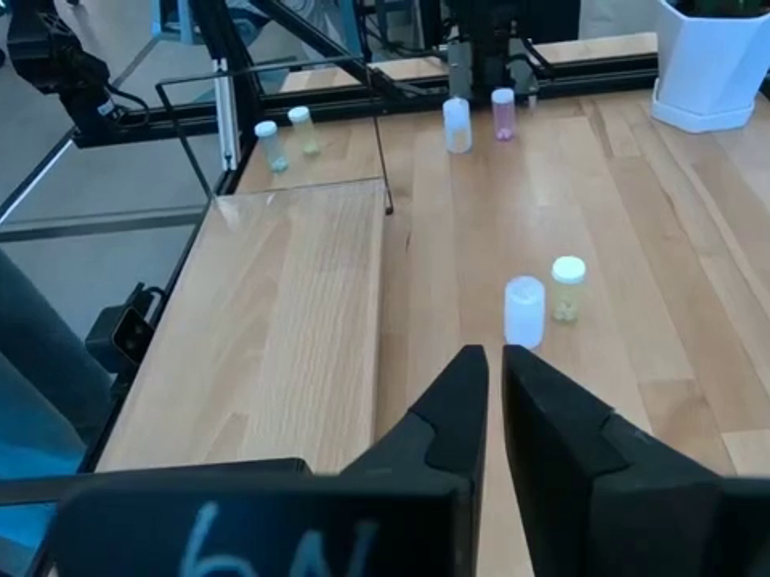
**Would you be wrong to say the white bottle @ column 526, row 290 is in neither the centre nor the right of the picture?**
yes

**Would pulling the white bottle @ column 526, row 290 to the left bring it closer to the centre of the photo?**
yes

